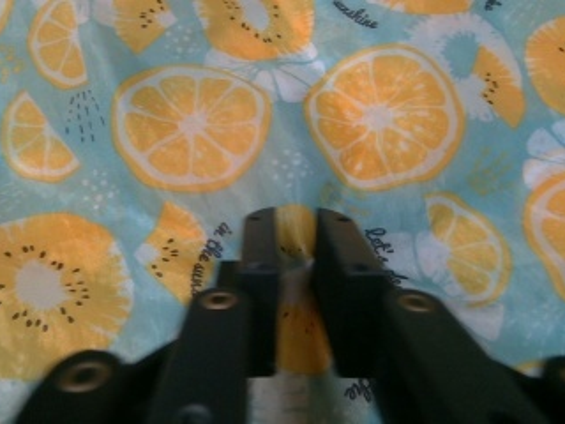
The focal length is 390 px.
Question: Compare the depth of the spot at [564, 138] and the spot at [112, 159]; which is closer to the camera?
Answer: spot at [112, 159]

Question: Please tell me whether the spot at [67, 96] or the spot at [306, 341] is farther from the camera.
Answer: spot at [67, 96]

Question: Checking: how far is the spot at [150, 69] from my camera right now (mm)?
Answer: 114

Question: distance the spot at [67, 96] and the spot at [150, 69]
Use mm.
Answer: 27

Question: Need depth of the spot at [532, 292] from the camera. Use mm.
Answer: 115

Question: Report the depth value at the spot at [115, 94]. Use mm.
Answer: 110

